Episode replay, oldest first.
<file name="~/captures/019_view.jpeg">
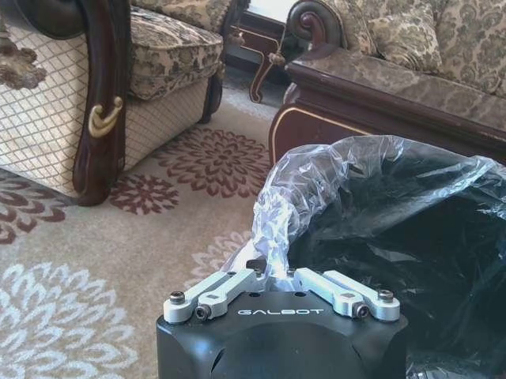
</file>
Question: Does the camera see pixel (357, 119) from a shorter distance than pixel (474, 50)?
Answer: yes

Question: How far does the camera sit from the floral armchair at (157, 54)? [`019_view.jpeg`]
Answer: 843 mm

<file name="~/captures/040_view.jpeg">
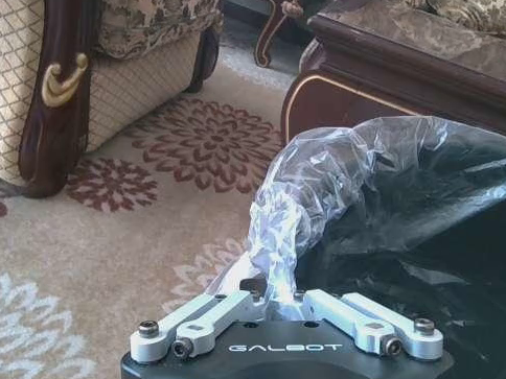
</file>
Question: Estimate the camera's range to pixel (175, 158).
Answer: 1167 mm

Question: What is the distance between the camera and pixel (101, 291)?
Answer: 741 mm

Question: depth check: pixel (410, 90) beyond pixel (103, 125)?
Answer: no

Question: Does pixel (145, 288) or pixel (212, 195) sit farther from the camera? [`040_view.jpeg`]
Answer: pixel (212, 195)

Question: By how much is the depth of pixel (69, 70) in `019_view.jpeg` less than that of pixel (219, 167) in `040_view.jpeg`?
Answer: 521 mm

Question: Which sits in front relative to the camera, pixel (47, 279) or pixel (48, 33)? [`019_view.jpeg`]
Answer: pixel (48, 33)

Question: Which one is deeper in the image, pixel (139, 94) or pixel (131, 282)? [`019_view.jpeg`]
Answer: pixel (139, 94)

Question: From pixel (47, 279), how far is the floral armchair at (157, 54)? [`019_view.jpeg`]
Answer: 621 mm

